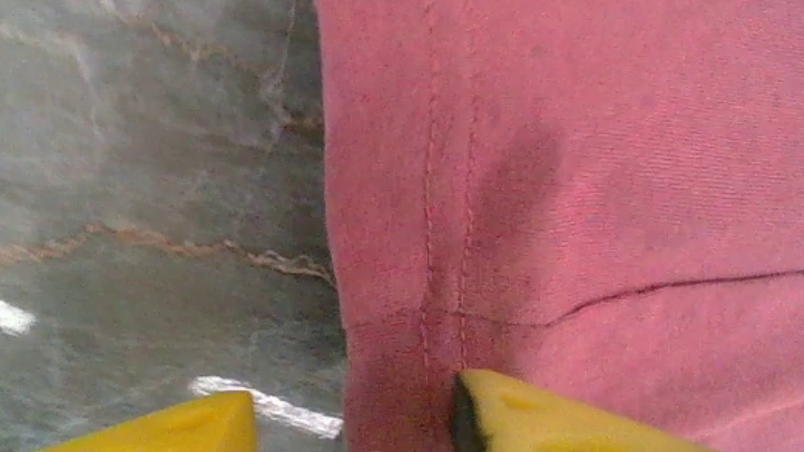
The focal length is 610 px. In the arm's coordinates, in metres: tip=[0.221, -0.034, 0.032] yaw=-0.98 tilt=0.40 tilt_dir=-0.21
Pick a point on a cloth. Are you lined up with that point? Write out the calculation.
Cloth: at (584, 62)
Spot straight below the gripper: (343, 388)
Offset right in the image ≈ 0.040 m
Offset up in the image ≈ 0.050 m
Image right, in the arm's axes = (cos(yaw), sin(yaw)) = (cos(-0.98), sin(-0.98)) = (0.557, -0.830)
Image up, in the arm's axes = (-sin(yaw), cos(yaw)) = (0.830, 0.557)
Move = offset right × image right + offset up × image up = 0.040 × (0.557, -0.830) + 0.050 × (0.830, 0.557) = (0.064, -0.005) m
Target = tip + move = (0.221, -0.034) + (0.064, -0.005) = (0.285, -0.039) m
Distance to move = √(0.064² + (-0.005)²) = 0.064 m
Lined up (within 0.02 m)? 0.064 ≥ 0.02, so no
